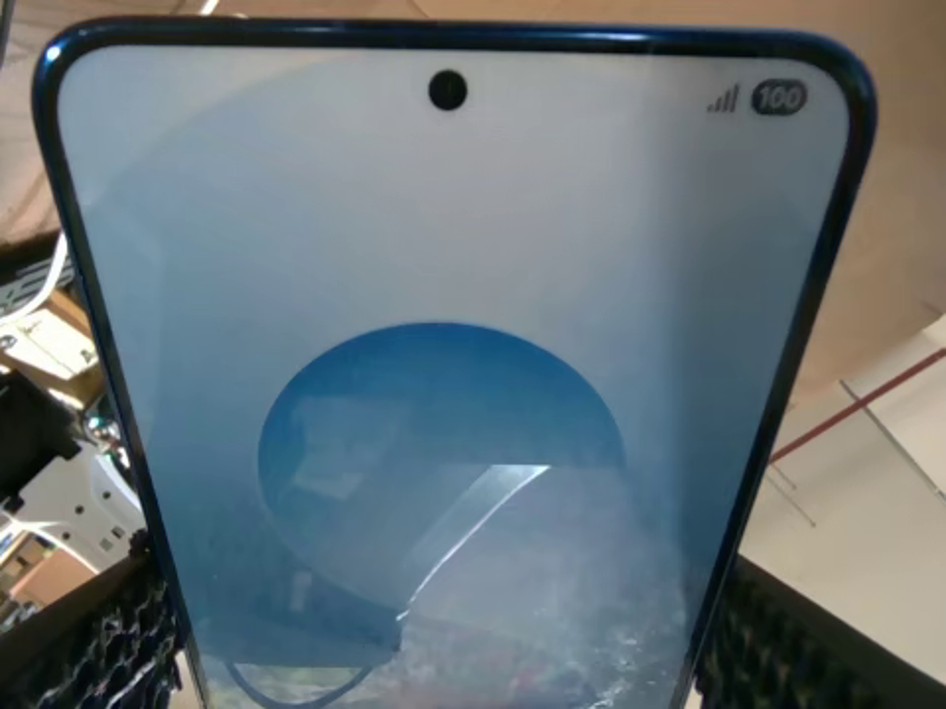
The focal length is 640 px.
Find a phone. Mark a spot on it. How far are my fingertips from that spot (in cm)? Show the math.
Where the fingertips would meet: at (435, 581), depth ≈ 9.5 cm
Phone: at (458, 239), depth ≈ 6.6 cm
Forward = object depth − fingertip depth = 6.6 − 9.5 = -2.9 cm
Right of the fingertips ≈ 0.3 cm
Down from the fingertips ≈ -4.6 cm
Straight-line distance = √(forward² + right² + down²) = √((-2.9)² + 0.3² + (-4.6)²) = 5.4 cm
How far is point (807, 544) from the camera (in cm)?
309.2
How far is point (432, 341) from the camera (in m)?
0.07
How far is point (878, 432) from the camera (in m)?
2.88
